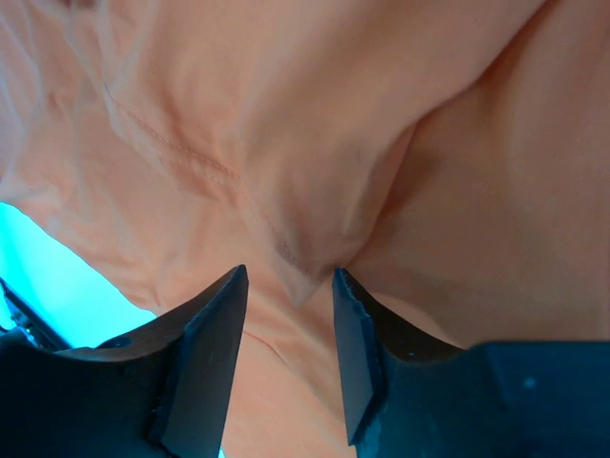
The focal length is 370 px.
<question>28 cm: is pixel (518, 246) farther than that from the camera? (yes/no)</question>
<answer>No</answer>
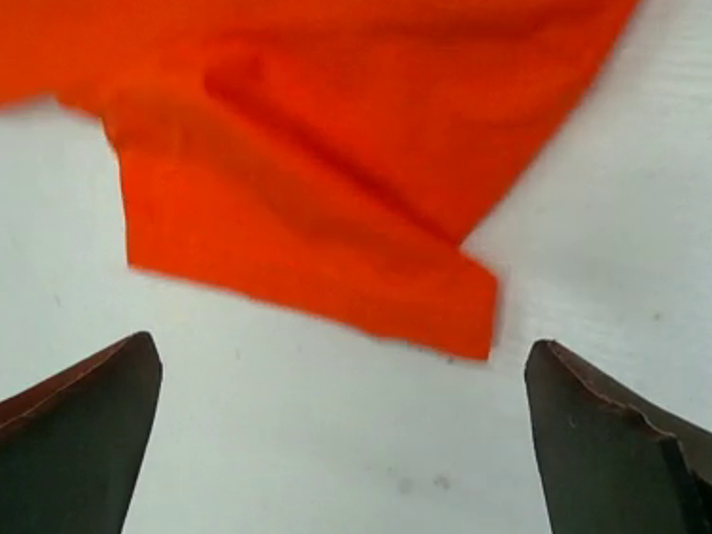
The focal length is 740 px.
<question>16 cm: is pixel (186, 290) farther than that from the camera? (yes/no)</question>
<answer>Yes</answer>
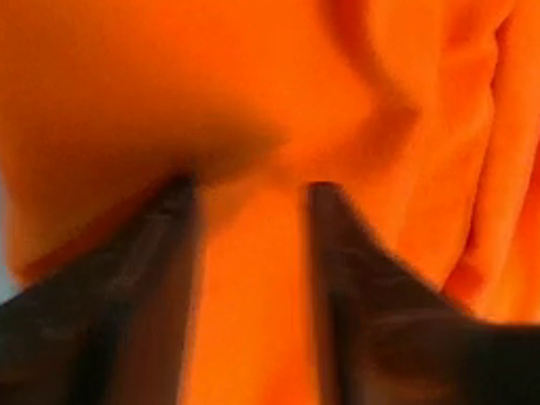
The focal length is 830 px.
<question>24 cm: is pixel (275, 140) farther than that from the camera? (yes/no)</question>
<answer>No</answer>
